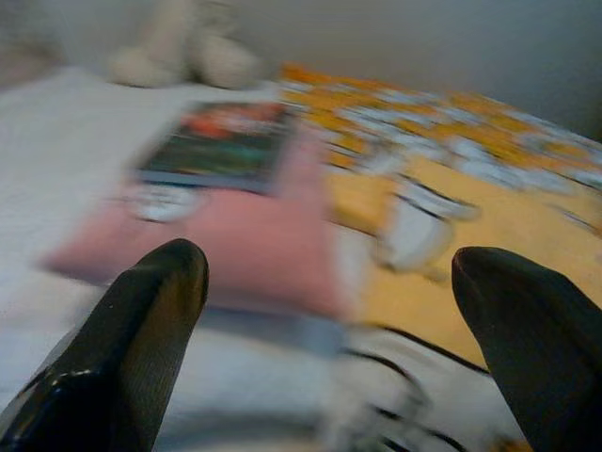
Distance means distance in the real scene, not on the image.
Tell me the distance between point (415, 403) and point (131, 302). 333 mm
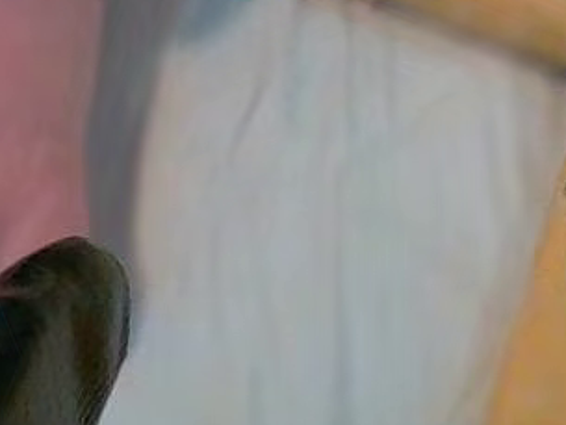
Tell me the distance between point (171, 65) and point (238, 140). 66 mm
